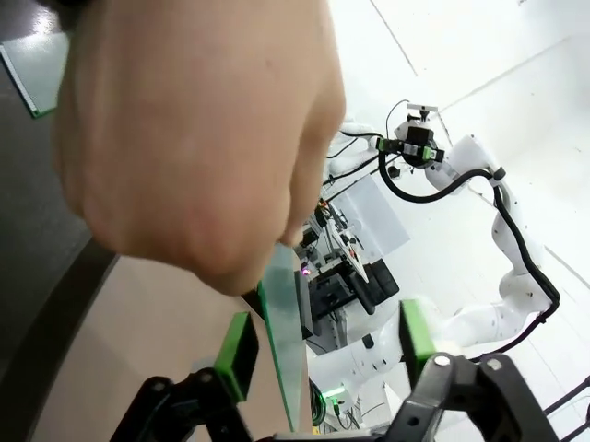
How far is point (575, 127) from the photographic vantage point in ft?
12.01

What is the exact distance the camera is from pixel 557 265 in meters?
2.74

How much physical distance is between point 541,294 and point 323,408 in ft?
2.04

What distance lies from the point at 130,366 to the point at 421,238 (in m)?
4.46

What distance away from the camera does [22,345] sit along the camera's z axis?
0.17 meters

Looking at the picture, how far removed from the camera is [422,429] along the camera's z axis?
2.92 inches

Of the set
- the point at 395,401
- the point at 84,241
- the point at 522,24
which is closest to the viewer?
the point at 84,241

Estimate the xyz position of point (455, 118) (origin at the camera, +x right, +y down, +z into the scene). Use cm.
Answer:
(210.5, -140.7, 387.9)

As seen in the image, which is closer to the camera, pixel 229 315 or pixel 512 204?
pixel 229 315

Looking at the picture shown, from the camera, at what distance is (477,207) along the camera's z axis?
4.05 meters

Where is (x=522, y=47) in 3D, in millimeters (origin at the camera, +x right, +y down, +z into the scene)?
(3123, -2454, 3359)

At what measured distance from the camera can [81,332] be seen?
22.4 centimetres

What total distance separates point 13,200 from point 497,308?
0.96 m

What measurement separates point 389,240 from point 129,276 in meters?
2.33

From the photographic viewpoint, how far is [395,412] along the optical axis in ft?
3.49

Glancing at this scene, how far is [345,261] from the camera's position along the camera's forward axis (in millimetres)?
2778

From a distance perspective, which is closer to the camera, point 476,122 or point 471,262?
point 471,262
